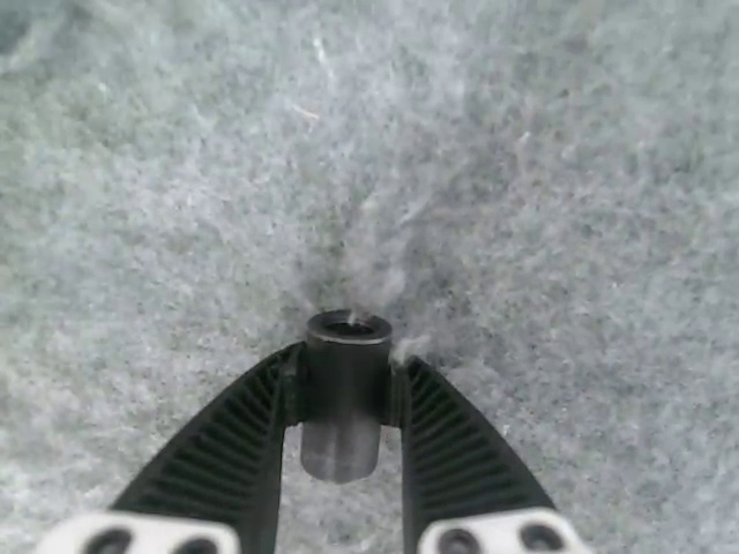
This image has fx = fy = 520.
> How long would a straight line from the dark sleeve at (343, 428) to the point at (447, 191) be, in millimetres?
60 mm.
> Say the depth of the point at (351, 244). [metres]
0.126 m.
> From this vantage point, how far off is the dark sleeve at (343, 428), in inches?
4.6 in.
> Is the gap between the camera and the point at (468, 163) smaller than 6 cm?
No.
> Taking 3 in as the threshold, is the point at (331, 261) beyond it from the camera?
Yes.
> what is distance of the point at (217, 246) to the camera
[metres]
0.126 m.
